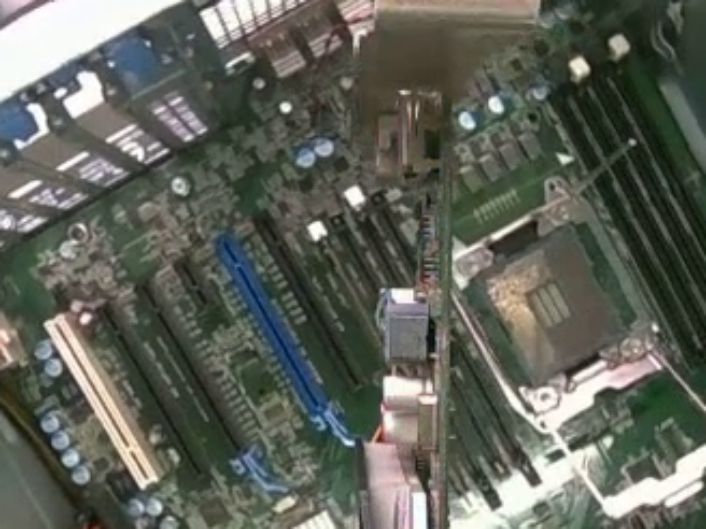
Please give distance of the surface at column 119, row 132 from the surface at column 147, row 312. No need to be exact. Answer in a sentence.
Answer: I'd say 0.10 m.
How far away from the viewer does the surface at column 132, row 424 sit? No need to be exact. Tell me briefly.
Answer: 0.38 m, roughly.
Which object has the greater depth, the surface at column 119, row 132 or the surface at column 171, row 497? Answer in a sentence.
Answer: I'd go with the surface at column 171, row 497.
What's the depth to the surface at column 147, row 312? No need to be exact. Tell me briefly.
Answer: Roughly 0.38 m.
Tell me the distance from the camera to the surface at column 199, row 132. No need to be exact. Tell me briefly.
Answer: 0.37 m or so.
